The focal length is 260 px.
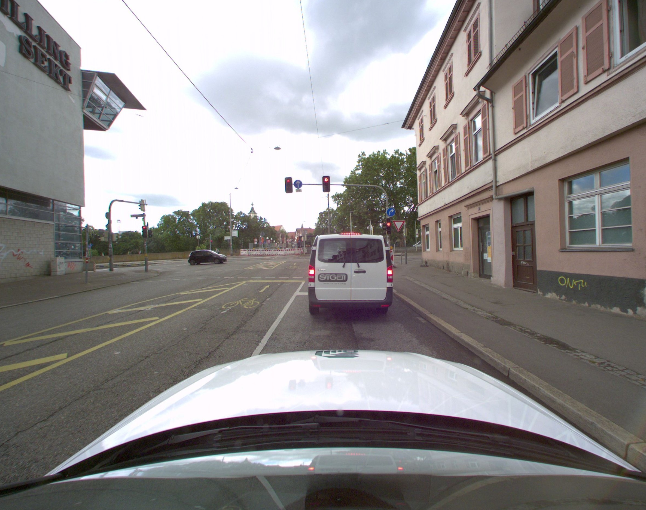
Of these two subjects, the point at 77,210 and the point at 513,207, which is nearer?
the point at 513,207

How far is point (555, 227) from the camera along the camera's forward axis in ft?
22.0

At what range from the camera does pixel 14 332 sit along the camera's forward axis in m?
5.37

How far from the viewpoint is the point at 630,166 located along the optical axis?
4900 millimetres

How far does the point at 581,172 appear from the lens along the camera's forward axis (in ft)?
19.8

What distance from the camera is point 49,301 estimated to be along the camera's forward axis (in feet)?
30.5

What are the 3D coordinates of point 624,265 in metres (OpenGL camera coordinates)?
(6.11, -0.22, -5.12)

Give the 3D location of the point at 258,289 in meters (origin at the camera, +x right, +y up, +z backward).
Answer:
(-2.37, -1.26, -9.89)

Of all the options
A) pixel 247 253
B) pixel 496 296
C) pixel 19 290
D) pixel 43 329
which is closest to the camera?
pixel 43 329

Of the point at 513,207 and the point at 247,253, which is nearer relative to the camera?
the point at 513,207

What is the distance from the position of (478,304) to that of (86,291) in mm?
14962

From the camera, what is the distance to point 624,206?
521 cm

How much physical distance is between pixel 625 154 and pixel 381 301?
5650 millimetres

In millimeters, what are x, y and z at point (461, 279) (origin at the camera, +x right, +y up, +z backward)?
(5863, -1009, -10950)

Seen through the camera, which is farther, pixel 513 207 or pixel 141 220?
pixel 141 220

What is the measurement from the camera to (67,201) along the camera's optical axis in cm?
1728

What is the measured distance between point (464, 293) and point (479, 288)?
995 mm

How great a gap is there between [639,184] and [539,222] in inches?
96.6

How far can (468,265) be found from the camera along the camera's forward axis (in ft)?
37.8

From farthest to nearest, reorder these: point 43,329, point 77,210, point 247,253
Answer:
point 247,253 > point 77,210 > point 43,329

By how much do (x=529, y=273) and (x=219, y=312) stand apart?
9.19 m

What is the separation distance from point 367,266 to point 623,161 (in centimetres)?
569

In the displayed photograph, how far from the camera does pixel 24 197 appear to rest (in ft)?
51.1
